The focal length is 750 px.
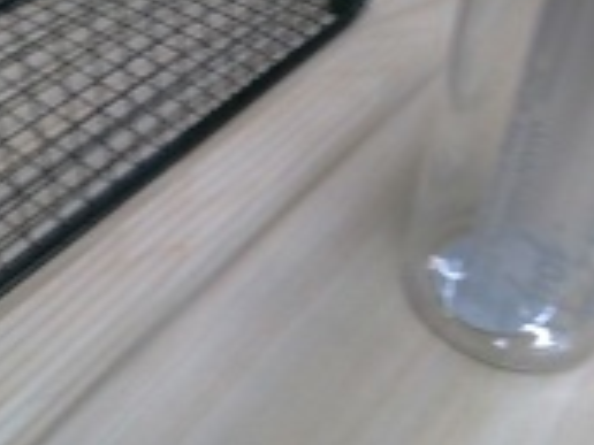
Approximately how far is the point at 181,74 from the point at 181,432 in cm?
17.4

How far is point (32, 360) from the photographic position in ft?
0.780

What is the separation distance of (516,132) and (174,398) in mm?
128

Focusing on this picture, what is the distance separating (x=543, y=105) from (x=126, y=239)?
159 millimetres

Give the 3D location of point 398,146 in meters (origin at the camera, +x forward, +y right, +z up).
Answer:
(0.318, 0.042, 0.032)

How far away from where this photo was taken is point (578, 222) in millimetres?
192

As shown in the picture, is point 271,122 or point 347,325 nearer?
point 347,325

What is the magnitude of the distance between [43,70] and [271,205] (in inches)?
5.22

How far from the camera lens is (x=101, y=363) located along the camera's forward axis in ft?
0.785

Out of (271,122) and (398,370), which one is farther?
(271,122)

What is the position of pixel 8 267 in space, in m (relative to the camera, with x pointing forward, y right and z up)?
(0.252, -0.099, -0.015)

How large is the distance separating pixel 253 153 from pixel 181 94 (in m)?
0.049

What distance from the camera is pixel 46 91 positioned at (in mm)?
325

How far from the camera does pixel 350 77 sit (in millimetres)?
347

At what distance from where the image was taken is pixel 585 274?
8.17 inches

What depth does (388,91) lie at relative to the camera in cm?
34.2

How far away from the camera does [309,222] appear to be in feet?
0.937

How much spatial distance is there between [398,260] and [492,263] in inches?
2.48

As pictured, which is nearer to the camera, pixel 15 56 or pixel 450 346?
pixel 450 346

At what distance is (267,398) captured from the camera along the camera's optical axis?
0.237m

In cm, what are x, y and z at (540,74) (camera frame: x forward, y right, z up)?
(17.0, 5.3, 3.3)
